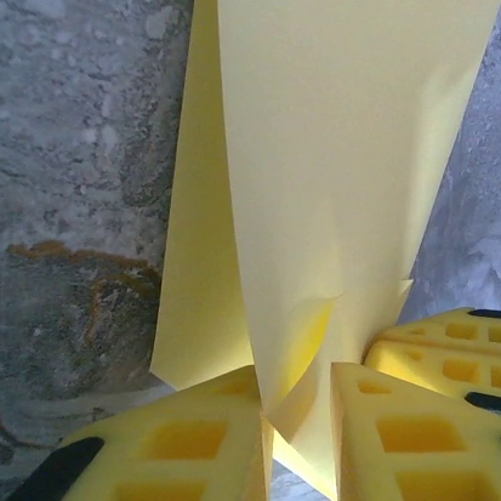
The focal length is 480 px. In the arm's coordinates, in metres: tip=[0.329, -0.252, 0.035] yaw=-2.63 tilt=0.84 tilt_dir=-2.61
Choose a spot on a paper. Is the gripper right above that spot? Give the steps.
Paper: at (334, 58)
Spot straight below the gripper: (241, 350)
Error right in the image ≈ 0.029 m
Error up in the image ≈ 0.058 m
Image right, in the arm's axes = (cos(yaw), sin(yaw)) = (cos(-2.63), sin(-2.63)) = (-0.872, -0.490)
Image up, in the arm's axes = (-sin(yaw), cos(yaw)) = (0.490, -0.872)
Move = error right × image right + error up × image up = 0.029 × (-0.872, -0.490) + 0.058 × (0.490, -0.872) = (0.003, -0.065) m
Goal = tip + move = (0.329, -0.252) + (0.003, -0.065) = (0.332, -0.317) m
Length of the move = √(0.003² + (-0.065)²) = 0.065 m
Lined up (within 0.02 m)? 0.065 ≥ 0.02, so no
